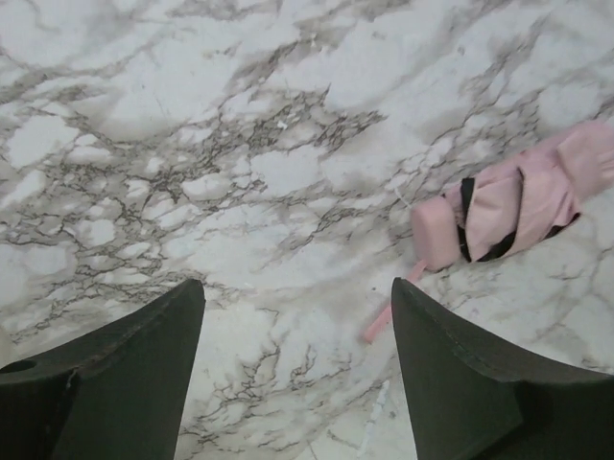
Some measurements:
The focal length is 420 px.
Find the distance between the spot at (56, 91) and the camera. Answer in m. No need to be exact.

The camera is 0.36 m from the spot at (56, 91).

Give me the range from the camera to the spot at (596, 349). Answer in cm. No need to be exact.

Estimated at 33 cm.

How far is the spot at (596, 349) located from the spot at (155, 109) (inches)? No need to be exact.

Roughly 16 in in a straight line.

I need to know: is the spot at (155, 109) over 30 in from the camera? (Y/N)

N

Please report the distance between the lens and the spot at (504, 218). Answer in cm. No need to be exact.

Around 29 cm.

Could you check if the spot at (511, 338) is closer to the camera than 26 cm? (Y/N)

N

